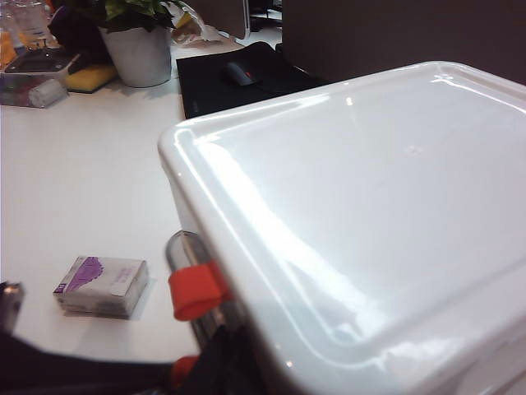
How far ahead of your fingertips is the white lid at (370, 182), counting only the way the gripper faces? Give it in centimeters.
It's 4.4cm.
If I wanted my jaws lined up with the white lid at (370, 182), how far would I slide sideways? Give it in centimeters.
Approximately 4.1cm right.
